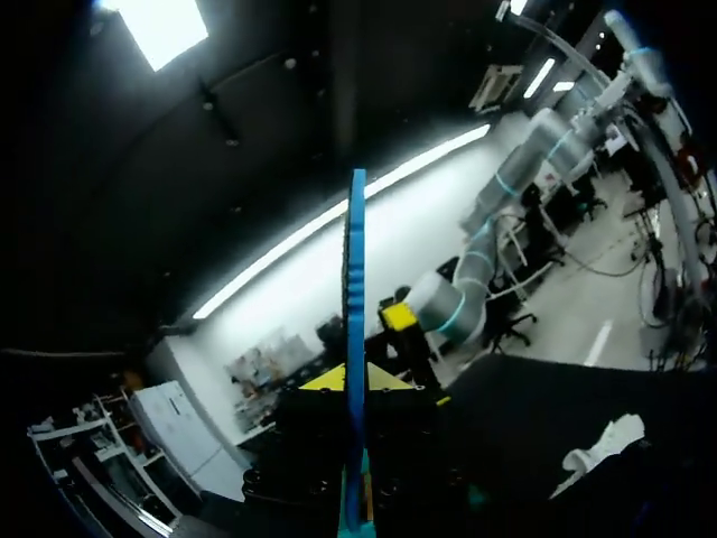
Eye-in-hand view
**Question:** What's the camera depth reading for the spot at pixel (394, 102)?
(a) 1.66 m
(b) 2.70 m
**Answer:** b

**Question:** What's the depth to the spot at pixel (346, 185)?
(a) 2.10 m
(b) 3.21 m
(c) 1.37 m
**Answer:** b

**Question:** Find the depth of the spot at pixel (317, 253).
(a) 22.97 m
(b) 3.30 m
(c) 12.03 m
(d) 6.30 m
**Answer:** b

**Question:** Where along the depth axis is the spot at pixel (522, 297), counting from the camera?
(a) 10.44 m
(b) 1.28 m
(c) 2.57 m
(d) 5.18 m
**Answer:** c

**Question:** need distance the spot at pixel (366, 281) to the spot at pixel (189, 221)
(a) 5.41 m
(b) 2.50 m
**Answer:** b

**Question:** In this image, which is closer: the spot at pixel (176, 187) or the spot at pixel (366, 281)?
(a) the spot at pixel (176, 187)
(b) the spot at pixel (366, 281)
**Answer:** a

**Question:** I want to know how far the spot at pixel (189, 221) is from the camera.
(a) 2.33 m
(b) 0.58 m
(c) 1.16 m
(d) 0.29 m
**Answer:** a

